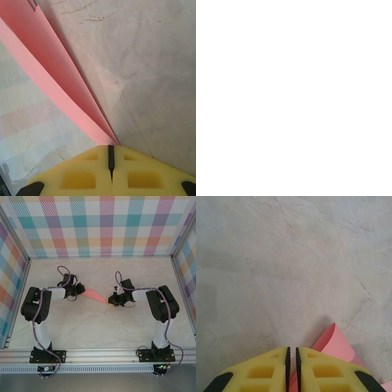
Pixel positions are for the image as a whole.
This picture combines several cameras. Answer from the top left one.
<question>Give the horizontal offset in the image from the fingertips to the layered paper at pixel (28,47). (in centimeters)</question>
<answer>4.7 left</answer>
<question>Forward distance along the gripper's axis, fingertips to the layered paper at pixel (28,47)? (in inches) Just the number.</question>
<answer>1.9</answer>
